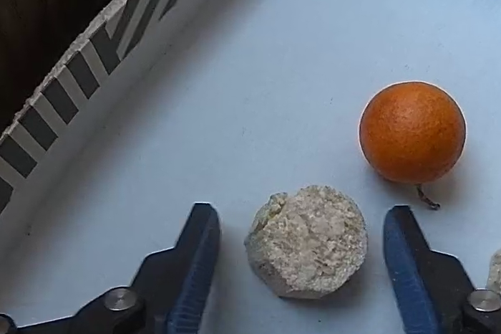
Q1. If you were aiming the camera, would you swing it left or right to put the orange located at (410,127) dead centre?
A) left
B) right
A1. B)

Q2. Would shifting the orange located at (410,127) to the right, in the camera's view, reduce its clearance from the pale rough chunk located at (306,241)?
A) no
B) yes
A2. A)

